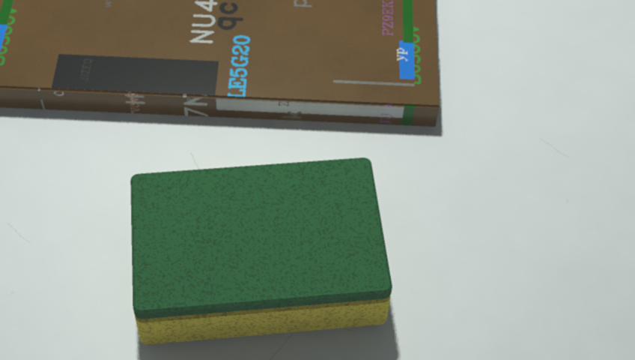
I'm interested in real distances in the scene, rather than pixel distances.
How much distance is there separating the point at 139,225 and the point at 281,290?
0.060 m

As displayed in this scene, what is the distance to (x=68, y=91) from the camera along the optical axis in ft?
1.546

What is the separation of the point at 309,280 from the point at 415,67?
4.90 inches

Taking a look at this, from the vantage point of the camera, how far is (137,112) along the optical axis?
0.481 metres

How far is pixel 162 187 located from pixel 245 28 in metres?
0.101

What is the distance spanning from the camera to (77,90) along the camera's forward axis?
0.472 meters

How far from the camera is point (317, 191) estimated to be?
42.8 cm

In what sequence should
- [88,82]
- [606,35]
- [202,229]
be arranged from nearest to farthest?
[202,229] → [88,82] → [606,35]

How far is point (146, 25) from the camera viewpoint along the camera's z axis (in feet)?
1.617

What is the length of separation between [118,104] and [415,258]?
5.68 inches

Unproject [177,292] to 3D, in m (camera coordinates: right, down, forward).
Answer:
(-0.051, 0.041, 0.401)

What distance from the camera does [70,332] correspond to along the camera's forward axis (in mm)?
421

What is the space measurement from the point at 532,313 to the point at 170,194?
148mm

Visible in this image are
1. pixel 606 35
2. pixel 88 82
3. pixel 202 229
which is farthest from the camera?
pixel 606 35

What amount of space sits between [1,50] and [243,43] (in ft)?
0.346

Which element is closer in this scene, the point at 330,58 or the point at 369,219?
the point at 369,219

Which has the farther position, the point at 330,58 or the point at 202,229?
the point at 330,58

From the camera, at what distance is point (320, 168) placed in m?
0.435

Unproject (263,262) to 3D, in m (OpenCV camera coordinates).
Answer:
(-0.020, 0.031, 0.409)

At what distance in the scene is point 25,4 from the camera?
19.58 inches

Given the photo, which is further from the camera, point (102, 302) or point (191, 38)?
point (191, 38)

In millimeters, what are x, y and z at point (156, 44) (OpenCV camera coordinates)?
(-71, -59, 486)

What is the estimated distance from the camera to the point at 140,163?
0.467 metres
